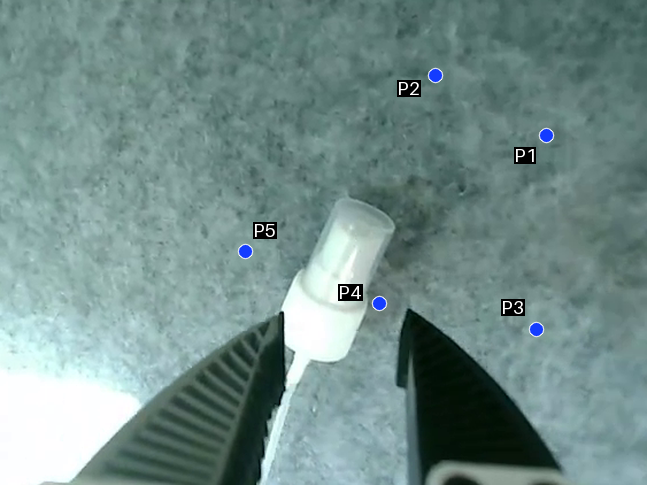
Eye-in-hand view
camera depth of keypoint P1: 13 centimetres
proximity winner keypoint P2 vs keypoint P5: Keypoint P2
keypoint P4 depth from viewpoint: 16 centimetres
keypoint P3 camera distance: 15 centimetres
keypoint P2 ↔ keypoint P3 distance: 8 centimetres
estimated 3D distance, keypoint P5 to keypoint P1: 9 centimetres
